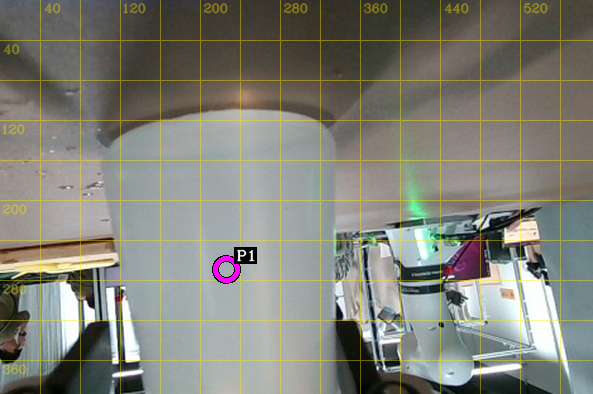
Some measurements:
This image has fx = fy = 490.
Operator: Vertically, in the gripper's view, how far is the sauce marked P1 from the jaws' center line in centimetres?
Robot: 3.7 centimeters up
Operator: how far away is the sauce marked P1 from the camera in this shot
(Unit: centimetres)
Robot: about 11.9 centimeters
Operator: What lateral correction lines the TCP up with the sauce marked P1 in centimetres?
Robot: 0.4 centimeters right
